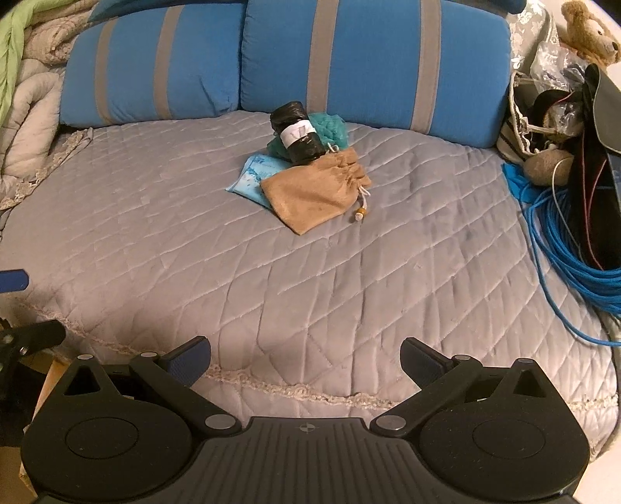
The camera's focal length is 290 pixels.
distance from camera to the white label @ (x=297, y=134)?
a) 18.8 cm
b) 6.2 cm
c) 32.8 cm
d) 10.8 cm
c
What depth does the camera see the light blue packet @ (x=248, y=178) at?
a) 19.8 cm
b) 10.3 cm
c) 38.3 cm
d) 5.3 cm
c
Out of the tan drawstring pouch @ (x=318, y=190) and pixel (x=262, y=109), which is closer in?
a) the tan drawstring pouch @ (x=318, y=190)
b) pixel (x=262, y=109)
a
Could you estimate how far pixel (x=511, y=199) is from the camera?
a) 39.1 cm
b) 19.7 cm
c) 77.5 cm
a
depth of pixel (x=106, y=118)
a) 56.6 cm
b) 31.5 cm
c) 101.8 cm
a
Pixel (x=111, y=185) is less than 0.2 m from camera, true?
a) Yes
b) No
b
